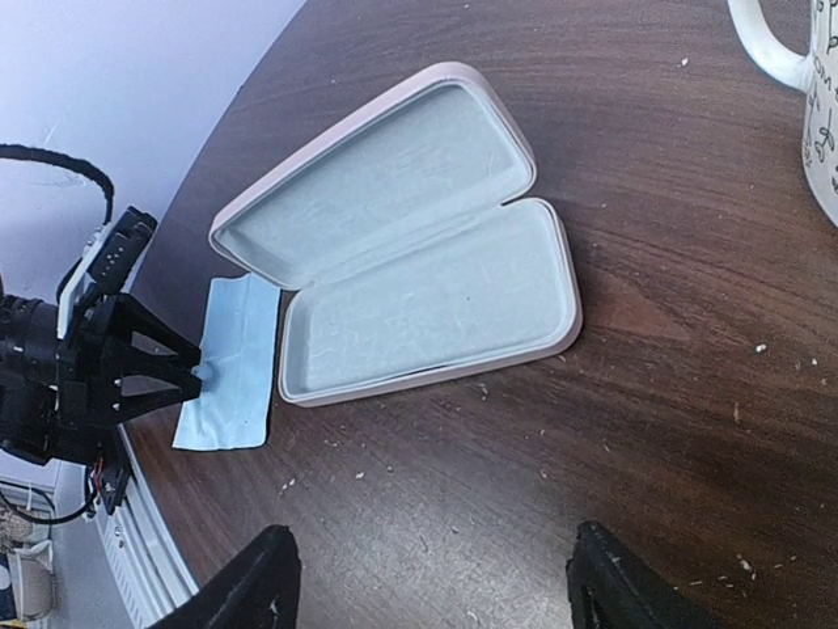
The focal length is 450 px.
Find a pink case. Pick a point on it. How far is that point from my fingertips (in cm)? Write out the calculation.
Where the fingertips would meet: pixel (432, 549), depth: about 9.2 cm
Pink case: pixel (428, 275), depth: about 21.8 cm
Ahead = object depth - fingertip depth = 21.8 - 9.2 = 12.6 cm
Right of the fingertips: about 0.0 cm
Down from the fingertips: about -7.2 cm
Straight-line distance = sqrt(ahead^2 + right^2 + down^2) = sqrt(12.6^2 + 0.0^2 + (-7.2)^2) = 14.5 cm
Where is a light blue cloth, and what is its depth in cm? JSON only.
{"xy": [228, 418], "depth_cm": 27.9}
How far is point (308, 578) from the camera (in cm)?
19.8
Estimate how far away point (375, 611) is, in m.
0.172
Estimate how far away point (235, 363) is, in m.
0.295
